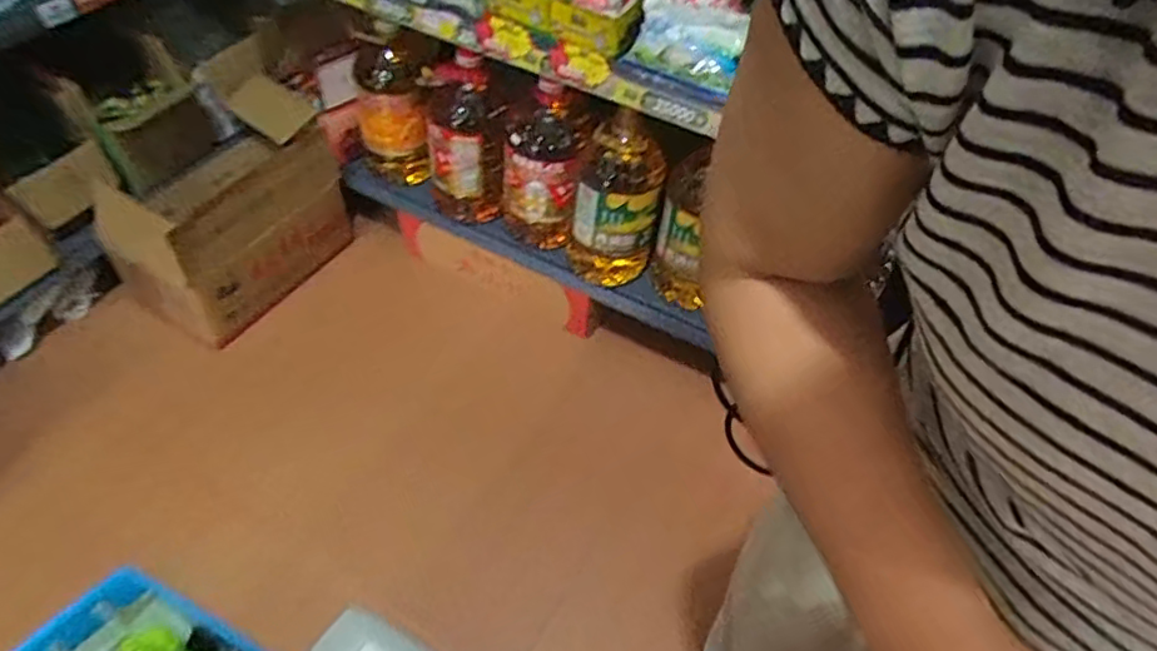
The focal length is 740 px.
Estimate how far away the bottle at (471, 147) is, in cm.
141.2
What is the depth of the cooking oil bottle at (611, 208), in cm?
130.7
